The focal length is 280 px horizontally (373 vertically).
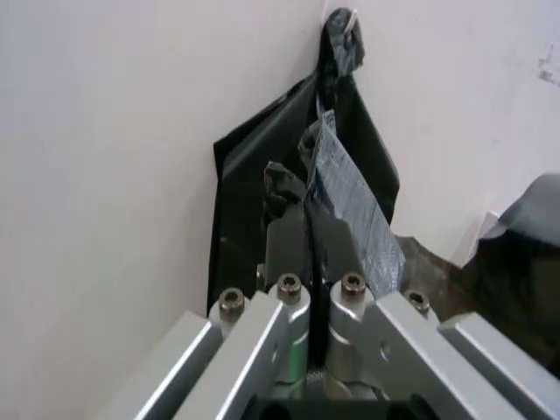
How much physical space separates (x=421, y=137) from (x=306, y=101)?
10.54 inches

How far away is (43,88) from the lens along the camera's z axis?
11.78 inches

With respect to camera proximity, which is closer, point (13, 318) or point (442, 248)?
point (13, 318)

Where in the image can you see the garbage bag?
(350, 206)

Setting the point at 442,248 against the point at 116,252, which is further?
the point at 442,248

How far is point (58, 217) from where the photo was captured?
0.342 m

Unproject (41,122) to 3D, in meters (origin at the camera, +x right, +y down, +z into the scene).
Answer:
(-0.263, -0.074, 0.308)

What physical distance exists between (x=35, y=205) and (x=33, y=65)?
4.70 inches

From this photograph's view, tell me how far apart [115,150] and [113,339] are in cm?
21.9

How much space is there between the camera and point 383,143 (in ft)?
1.510

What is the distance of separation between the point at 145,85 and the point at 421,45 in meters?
0.423

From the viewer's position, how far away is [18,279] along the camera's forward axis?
0.347 meters

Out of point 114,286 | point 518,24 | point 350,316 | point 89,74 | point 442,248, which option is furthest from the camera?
point 442,248

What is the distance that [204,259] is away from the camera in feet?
1.433

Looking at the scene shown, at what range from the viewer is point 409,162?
1.759ft

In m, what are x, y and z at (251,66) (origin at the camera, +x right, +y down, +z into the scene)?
(-0.038, -0.144, 0.374)

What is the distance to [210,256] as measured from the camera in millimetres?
426

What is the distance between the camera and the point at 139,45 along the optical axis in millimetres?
320
